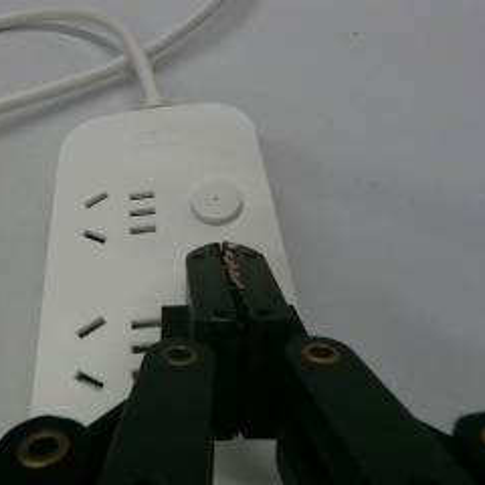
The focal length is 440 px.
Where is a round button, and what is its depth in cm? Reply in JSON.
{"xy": [217, 199], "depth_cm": 12.8}
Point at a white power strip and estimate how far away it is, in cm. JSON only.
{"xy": [162, 186], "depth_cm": 13.6}
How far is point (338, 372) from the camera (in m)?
0.063
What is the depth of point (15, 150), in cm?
19.5
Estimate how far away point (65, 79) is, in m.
0.200
